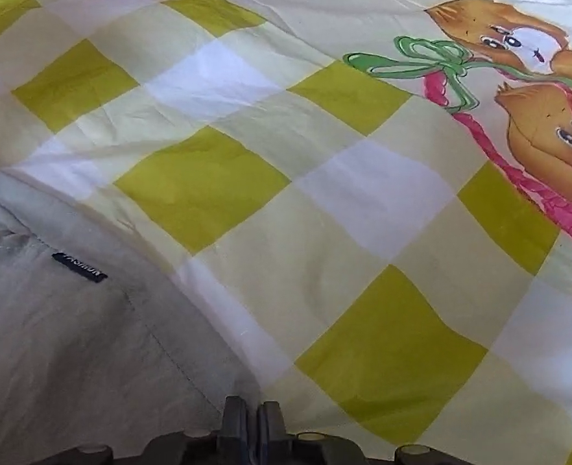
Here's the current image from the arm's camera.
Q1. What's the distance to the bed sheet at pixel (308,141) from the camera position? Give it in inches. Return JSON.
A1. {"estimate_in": 9.1}

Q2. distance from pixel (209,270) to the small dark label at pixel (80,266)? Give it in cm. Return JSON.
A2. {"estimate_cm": 4.8}

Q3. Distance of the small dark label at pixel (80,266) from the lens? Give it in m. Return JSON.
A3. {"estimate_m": 0.163}

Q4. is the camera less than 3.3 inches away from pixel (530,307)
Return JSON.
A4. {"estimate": false}

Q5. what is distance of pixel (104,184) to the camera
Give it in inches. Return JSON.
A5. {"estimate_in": 7.7}

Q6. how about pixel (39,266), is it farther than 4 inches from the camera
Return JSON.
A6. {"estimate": true}

